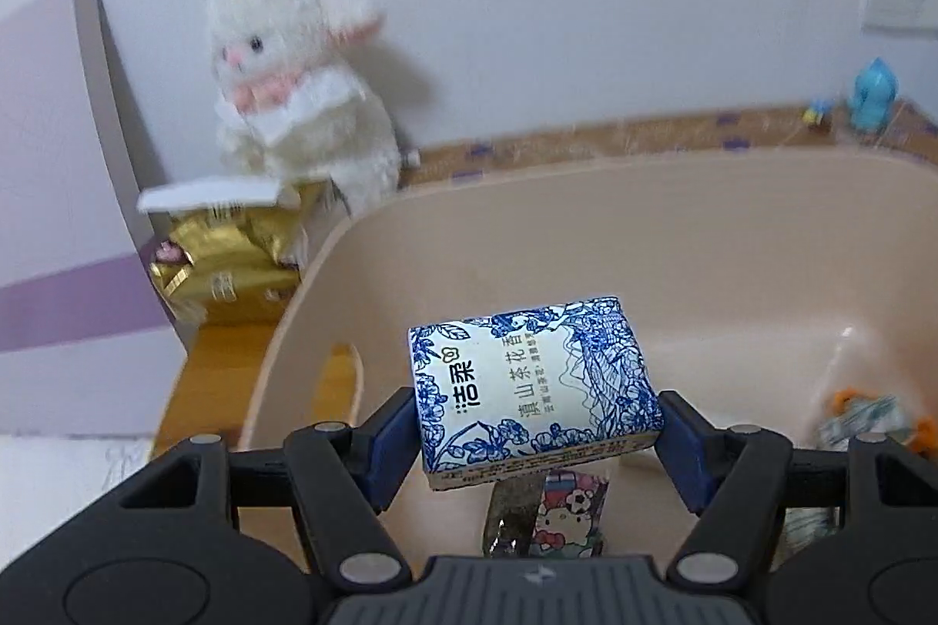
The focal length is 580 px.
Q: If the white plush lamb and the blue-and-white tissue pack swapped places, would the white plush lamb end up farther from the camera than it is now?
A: no
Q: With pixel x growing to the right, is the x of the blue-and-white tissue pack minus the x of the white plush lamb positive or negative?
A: positive
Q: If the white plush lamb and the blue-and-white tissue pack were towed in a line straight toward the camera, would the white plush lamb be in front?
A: no
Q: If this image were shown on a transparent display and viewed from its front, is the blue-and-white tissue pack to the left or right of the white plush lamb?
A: right
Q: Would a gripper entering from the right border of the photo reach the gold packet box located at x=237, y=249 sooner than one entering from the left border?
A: no
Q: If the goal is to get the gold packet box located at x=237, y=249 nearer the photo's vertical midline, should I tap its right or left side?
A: left
